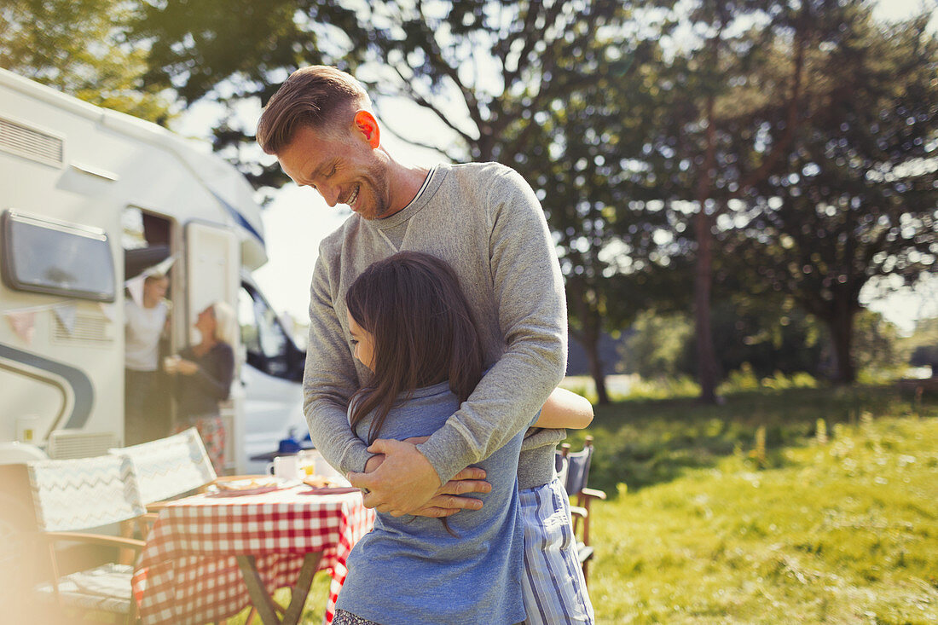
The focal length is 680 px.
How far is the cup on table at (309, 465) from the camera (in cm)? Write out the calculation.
Endpoints: (302, 450), (302, 478)
Actual size: about 14.4 cm
Size in pixels = 478 - 450 = 28 px
Depth = focal length * actual size / size in pixels = 680 * 14.4 / 28 = 349.7 cm
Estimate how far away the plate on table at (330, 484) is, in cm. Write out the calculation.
Endpoints: (302, 492), (354, 491)
Actual size: about 22.9 cm
Size in pixels = sqrt((354 - 302)^2 + (492 - 491)^2) = 52 px
Depth = focal length * actual size / size in pixels = 680 * 22.9 / 52 = 299.5 cm
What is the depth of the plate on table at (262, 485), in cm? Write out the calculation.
Endpoints: (217, 489), (298, 482)
Actual size: about 37.3 cm
Size in pixels = sqrt((298 - 217)^2 + (489 - 482)^2) = 81 px
Depth = focal length * actual size / size in pixels = 680 * 37.3 / 81 = 313.1 cm
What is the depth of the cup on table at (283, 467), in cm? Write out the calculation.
Endpoints: (272, 467), (297, 467)
Actual size: about 12.4 cm
Size in pixels = 297 - 272 = 25 px
Depth = focal length * actual size / size in pixels = 680 * 12.4 / 25 = 337.3 cm
